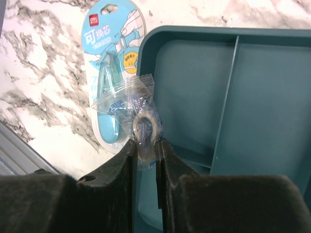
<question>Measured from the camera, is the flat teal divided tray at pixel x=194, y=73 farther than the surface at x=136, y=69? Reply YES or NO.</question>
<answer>NO</answer>
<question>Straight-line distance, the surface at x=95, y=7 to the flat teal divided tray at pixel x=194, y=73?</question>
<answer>13.4 centimeters</answer>
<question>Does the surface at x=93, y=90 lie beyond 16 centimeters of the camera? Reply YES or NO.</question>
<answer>YES</answer>
